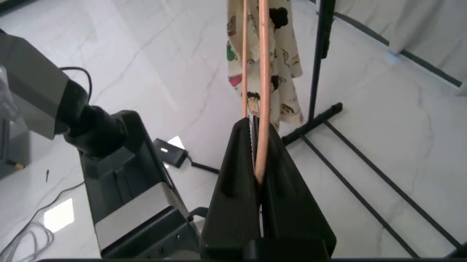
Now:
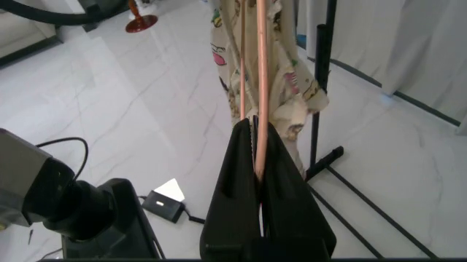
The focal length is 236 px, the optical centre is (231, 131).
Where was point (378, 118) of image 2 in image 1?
[380, 77]
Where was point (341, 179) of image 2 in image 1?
[337, 133]
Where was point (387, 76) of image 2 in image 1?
[395, 35]
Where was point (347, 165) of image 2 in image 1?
[345, 121]
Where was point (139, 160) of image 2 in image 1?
[144, 111]
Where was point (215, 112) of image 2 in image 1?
[219, 66]
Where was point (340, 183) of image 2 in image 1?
[335, 137]
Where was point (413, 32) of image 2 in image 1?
out of view
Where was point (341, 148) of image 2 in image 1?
[340, 104]
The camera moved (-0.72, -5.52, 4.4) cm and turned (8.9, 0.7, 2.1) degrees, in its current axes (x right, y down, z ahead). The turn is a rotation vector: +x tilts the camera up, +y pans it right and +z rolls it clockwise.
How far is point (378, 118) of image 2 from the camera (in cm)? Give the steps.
Match in image 1: (380, 77)
Lens distortion: small
Corrected for the turn = (380, 77) rotated by (-8.9, -0.7, -2.1) degrees = (371, 110)
Disparity in y = 110 - 118 = -8 px, too small to triangulate
Depth by eye ≈ 126.6 cm
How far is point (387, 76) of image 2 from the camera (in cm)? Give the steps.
Match in image 1: (395, 35)
Lens distortion: small
Corrected for the turn = (395, 35) rotated by (-8.9, -0.7, -2.1) degrees = (380, 71)
Disparity in x = 380 - 387 = -7 px, too small to triangulate
Depth by eye ≈ 127.8 cm
